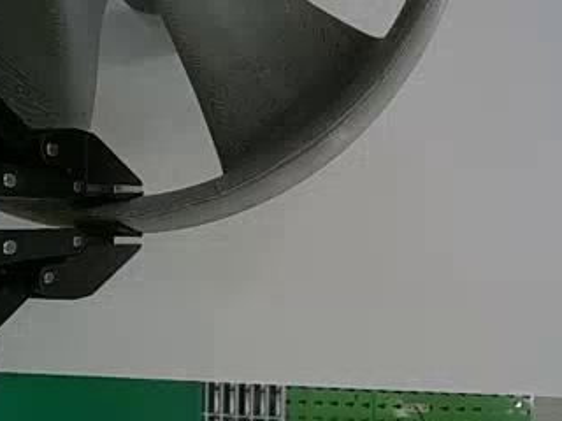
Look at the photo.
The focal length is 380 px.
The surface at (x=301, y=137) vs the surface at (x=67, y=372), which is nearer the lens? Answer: The surface at (x=301, y=137)
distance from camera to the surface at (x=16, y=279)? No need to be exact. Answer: Around 11 centimetres
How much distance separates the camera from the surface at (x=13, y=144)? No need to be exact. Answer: Around 11 centimetres
